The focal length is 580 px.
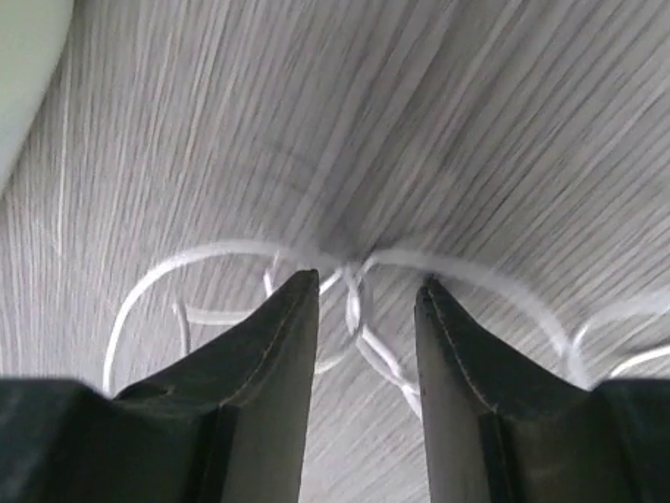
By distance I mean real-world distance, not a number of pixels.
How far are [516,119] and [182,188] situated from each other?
96mm

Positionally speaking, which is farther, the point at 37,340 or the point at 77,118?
the point at 37,340

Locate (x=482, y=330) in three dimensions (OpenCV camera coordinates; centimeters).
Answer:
(2.7, 1.4, 10.4)

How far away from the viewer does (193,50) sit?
5.27 inches

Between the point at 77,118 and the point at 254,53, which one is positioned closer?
the point at 254,53

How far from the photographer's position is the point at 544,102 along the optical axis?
0.107 metres

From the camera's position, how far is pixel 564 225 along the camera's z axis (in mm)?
122

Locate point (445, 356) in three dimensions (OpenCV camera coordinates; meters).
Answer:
(0.018, 0.017, 0.094)

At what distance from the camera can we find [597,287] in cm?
12.8

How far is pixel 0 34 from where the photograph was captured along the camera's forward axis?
0.110 meters

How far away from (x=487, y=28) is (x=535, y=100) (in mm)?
17

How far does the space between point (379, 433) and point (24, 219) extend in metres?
0.145

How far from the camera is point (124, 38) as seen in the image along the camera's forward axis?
0.140m

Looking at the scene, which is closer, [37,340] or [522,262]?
[522,262]

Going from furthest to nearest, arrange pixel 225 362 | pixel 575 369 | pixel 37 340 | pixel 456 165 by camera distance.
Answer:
1. pixel 37 340
2. pixel 575 369
3. pixel 456 165
4. pixel 225 362

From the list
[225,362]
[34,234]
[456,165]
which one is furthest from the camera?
[34,234]

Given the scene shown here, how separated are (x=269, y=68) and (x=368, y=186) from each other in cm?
3.5

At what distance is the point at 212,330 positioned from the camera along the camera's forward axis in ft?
0.666

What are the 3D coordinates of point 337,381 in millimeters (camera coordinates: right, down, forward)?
(1, 43, 193)

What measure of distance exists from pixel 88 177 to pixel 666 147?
15.7 cm

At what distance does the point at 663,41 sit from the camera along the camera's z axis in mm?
92

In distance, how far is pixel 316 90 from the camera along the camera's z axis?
127 millimetres

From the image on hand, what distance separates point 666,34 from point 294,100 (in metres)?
0.076
